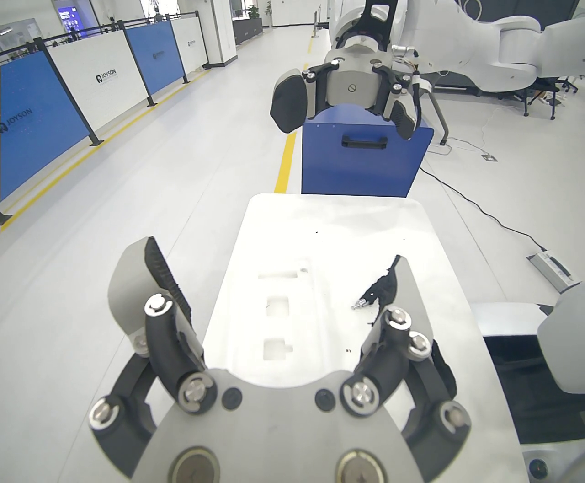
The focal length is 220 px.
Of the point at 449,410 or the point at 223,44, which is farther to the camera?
the point at 223,44

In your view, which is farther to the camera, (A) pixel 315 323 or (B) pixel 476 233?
(B) pixel 476 233

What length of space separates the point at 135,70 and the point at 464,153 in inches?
181.74

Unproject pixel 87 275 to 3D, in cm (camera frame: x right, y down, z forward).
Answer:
(-123.7, 19.1, 134.5)

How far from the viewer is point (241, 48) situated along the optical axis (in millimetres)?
6038

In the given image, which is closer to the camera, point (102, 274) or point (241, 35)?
point (102, 274)

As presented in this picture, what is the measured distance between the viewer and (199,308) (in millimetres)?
1174

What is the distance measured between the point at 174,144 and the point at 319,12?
645.1cm

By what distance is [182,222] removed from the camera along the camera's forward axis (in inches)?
63.98

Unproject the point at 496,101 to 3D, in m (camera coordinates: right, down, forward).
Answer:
(3.332, -2.206, 3.040)

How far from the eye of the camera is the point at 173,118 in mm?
3089

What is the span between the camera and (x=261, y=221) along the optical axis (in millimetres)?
719

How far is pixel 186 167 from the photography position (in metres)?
2.149

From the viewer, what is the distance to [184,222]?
162.4 cm

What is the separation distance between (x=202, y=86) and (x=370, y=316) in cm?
519.2

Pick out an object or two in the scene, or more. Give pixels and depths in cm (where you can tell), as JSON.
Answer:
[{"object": "blue cabinet", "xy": [361, 174], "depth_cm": 78.2}, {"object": "cable", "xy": [367, 297]}]

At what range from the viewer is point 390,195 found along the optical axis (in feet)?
2.684
